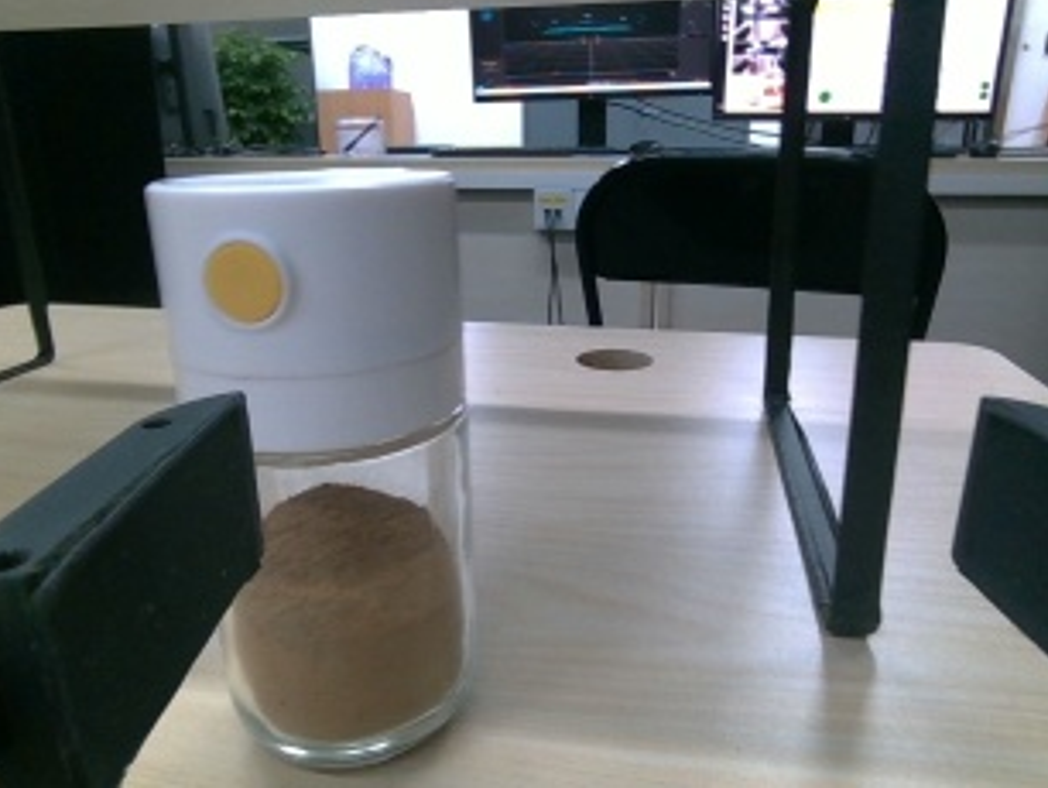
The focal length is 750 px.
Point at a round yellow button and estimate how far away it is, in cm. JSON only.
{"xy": [241, 272], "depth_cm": 12.7}
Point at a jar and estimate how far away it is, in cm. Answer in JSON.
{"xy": [306, 258], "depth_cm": 12.7}
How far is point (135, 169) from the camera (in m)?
1.39
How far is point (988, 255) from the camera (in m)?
1.45
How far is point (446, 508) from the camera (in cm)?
16.1
